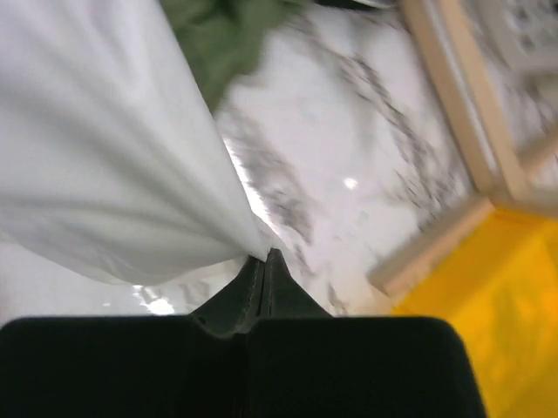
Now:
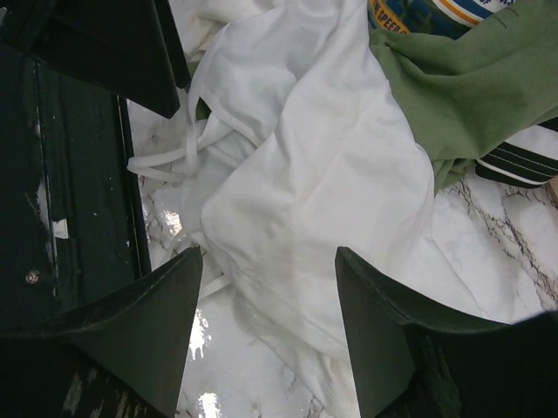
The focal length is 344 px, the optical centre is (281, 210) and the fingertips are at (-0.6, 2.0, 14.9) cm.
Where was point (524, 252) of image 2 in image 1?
[378, 92]
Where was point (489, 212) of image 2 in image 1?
[337, 49]
